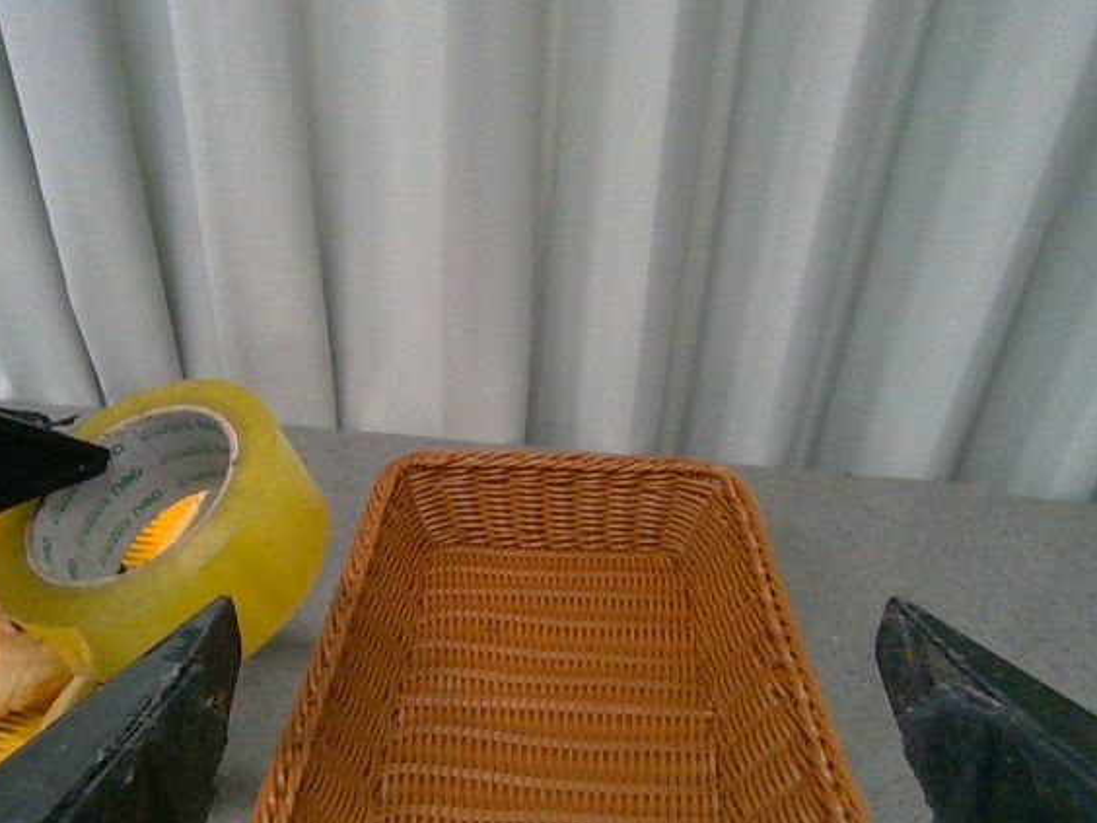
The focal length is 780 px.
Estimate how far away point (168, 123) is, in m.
0.59
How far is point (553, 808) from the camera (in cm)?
36.7
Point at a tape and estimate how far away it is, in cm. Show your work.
Location: (228, 532)
Endpoints: (3, 607), (308, 473)
Apparent size = sqrt((308 - 3)^2 + (607 - 473)^2) = 333 px
Real size: about 11.6 cm
Depth = focal length * real size / apparent size = 780 * 11.6 / 333 = 27.2 cm
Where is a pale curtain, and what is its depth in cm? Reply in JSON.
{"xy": [635, 201], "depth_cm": 56.4}
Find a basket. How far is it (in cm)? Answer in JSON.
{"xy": [537, 689], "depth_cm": 43.0}
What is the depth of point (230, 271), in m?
0.61
